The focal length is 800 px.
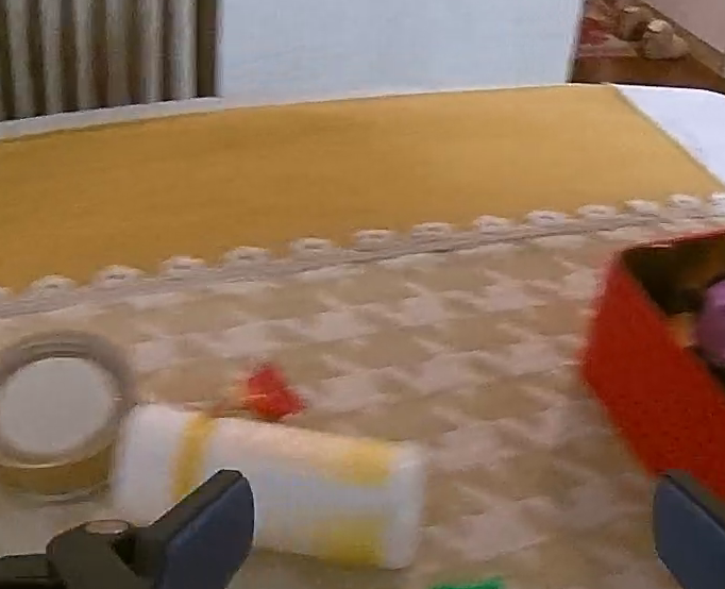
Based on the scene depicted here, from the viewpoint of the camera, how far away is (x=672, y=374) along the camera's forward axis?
293 mm

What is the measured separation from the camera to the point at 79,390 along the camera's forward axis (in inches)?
12.41

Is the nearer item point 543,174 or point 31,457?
point 31,457

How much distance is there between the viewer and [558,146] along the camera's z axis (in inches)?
20.87

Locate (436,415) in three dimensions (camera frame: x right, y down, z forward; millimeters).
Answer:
(31, 52, 341)

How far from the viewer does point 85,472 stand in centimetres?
29.1

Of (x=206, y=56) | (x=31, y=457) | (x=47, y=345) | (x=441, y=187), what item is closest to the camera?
(x=31, y=457)

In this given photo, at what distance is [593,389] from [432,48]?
106.8 centimetres

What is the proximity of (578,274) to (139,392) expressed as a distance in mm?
239

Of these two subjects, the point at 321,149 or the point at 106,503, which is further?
the point at 321,149

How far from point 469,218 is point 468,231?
0.014 metres

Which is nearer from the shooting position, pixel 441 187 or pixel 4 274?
pixel 4 274

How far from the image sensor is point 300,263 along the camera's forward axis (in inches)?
16.36

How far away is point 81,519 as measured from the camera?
0.289 metres

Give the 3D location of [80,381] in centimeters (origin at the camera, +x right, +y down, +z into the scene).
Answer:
(-11.9, 3.6, 31.9)

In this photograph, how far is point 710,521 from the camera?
0.367 feet

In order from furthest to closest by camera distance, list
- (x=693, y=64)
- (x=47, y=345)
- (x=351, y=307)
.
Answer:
(x=693, y=64) > (x=351, y=307) > (x=47, y=345)

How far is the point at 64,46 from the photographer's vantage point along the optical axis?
1078mm

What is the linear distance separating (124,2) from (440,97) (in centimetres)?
65.3

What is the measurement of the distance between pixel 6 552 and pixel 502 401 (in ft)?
0.724

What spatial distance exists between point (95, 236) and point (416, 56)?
994 millimetres

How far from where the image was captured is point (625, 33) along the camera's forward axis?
270.7 centimetres

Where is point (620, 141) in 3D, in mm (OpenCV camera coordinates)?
(182, -109, 540)
